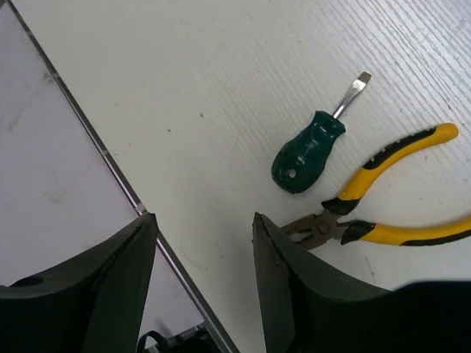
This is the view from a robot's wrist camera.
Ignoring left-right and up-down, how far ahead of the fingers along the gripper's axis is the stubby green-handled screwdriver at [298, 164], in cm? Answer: 7.5
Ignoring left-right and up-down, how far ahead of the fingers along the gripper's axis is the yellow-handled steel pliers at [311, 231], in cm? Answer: 5.3
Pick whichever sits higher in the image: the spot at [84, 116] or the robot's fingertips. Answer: the spot at [84, 116]
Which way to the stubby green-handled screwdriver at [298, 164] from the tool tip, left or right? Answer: right
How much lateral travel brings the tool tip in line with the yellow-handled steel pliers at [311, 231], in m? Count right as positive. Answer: +0.077
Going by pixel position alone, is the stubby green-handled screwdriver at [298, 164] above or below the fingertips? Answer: above
